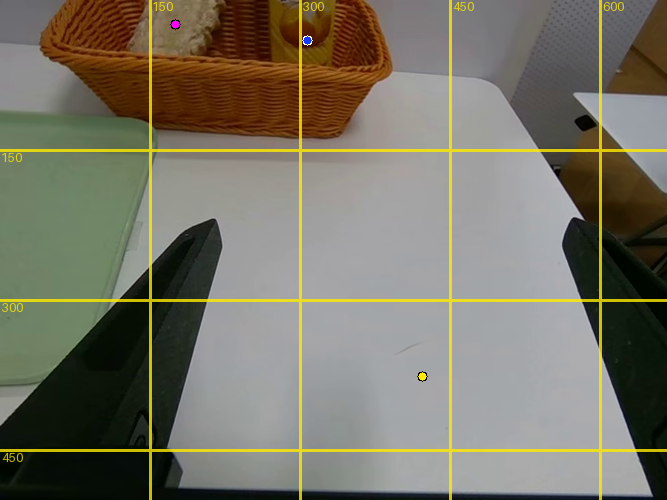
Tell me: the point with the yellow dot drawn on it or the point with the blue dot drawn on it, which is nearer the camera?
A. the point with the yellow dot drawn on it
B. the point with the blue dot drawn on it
A. the point with the yellow dot drawn on it
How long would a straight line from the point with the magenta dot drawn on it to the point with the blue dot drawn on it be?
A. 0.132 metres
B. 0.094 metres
A. 0.132 metres
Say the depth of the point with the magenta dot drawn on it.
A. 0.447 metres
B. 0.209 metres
A. 0.447 metres
